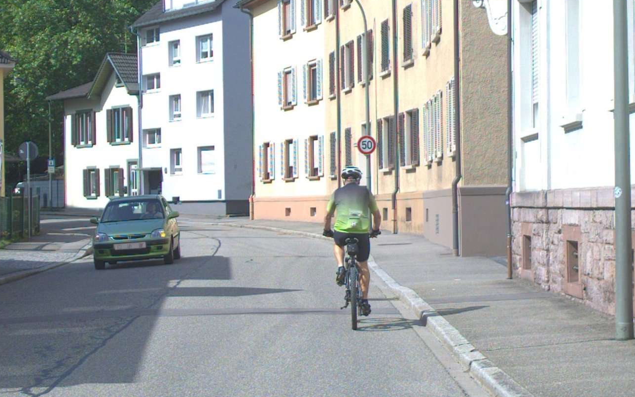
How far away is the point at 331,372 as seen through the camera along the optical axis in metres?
14.1

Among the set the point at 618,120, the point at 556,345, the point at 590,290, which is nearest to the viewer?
the point at 556,345

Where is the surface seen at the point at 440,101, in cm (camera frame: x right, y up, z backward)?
(320, 251, -4412)

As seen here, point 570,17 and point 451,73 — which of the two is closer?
point 570,17

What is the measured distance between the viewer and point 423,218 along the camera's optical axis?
4717cm

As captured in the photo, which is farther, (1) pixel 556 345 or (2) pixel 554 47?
(2) pixel 554 47

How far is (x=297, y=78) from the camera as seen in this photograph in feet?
224

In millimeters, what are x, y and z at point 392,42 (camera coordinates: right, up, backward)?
(2294, 4728, -51755)

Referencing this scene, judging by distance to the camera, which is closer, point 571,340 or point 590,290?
point 571,340

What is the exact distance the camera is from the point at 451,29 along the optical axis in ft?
132

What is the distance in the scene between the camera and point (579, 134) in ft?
66.2

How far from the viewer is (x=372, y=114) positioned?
55766mm

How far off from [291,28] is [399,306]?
160 ft

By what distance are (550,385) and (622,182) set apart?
17.5ft

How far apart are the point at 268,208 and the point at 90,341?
5607 cm

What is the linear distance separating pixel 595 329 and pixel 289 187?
54021 millimetres

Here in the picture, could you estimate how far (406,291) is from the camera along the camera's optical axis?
79.8 ft

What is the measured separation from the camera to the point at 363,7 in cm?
5714

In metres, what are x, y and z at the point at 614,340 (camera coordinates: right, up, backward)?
(2.61, -1.24, -14.90)

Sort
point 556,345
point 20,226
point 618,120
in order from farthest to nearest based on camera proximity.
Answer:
point 20,226 → point 618,120 → point 556,345

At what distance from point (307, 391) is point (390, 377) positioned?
1206 millimetres

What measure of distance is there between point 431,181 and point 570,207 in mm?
25491

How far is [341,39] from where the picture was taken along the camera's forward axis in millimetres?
62244
